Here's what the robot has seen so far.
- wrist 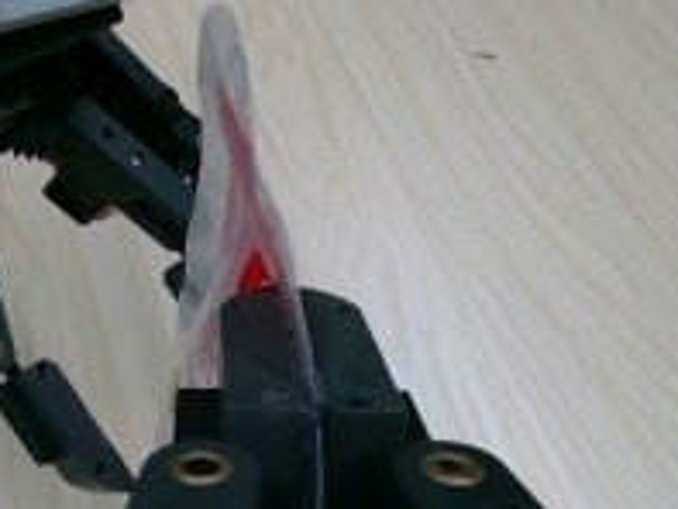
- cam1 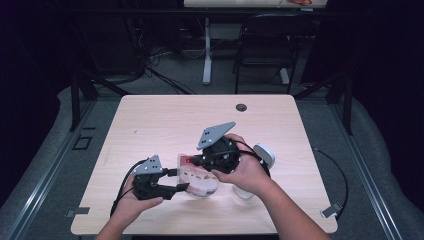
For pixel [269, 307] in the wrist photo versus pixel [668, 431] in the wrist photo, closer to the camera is pixel [269, 307] in the wrist photo.
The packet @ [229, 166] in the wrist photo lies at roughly twelve centimetres from the camera.
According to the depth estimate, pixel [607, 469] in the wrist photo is thirty-five centimetres from the camera.
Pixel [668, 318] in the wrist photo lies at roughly forty-one centimetres from the camera.
